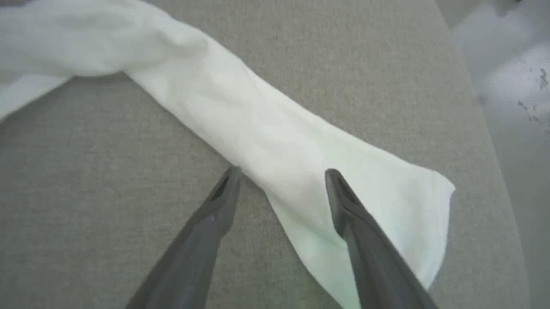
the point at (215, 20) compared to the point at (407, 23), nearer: The point at (215, 20).
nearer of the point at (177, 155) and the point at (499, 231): The point at (177, 155).
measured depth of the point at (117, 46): 11.6 cm.
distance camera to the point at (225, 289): 11.1 cm.
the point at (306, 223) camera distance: 12.2 cm.
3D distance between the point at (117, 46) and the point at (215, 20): 6.6 cm.
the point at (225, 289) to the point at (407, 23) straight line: 24.5 cm.
